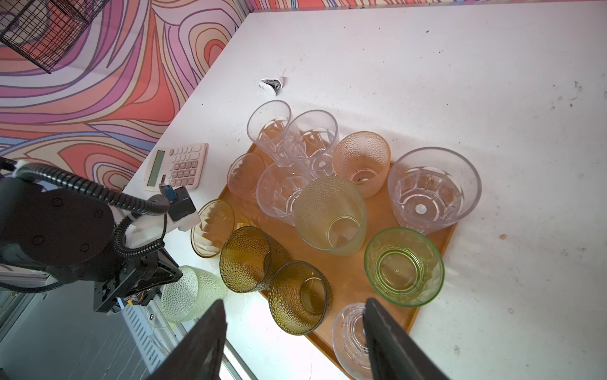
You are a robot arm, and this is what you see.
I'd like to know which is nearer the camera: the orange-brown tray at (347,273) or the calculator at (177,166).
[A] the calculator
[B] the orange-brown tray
B

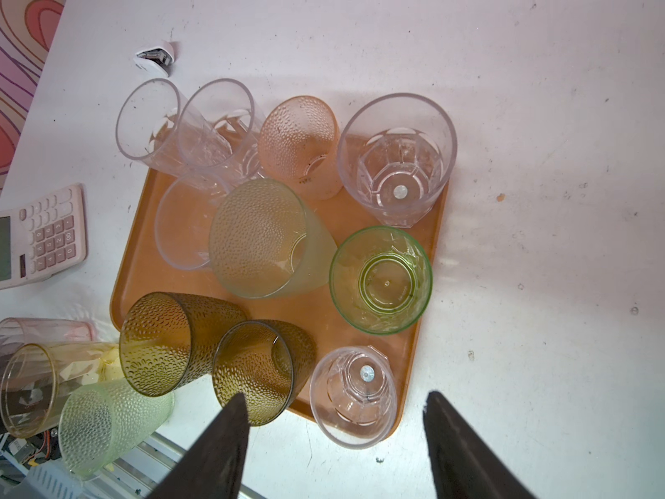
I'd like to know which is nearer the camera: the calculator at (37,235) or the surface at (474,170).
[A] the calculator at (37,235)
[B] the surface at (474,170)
B

